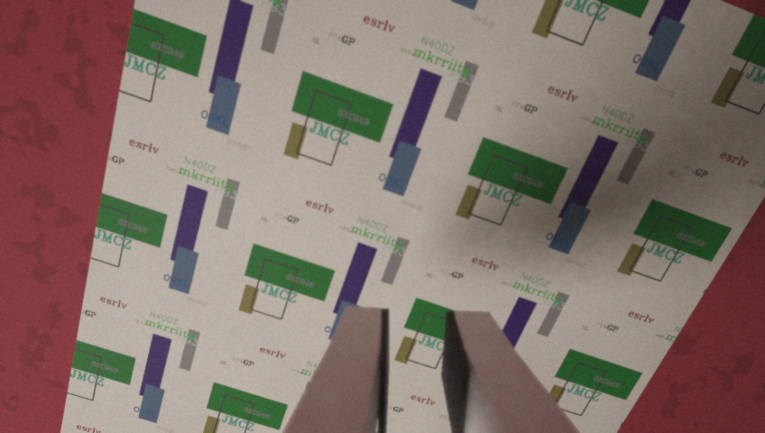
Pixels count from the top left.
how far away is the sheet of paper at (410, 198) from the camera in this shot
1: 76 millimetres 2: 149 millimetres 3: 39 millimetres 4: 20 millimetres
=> 2
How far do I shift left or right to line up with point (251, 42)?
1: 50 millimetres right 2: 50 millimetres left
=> 2
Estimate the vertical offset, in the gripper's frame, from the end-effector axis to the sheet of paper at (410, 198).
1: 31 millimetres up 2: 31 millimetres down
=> 1
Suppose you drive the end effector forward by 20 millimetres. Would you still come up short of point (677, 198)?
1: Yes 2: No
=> 1
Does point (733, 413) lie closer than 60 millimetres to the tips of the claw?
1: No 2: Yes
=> 1
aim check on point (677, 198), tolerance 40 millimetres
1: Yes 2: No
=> 2
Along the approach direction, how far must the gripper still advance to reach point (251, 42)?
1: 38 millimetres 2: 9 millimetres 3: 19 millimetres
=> 1
